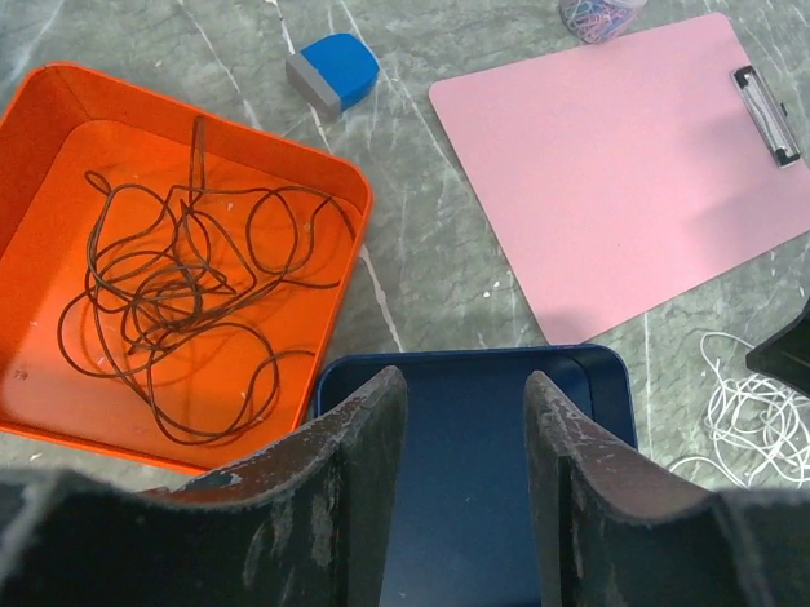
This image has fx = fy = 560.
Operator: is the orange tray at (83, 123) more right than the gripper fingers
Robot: no
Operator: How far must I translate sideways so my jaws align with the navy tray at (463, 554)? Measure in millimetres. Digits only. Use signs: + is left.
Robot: 9
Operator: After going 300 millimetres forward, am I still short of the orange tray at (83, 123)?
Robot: no
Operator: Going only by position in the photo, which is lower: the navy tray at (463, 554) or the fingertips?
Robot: the navy tray at (463, 554)
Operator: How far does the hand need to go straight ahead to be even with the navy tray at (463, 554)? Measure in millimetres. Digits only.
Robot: 21
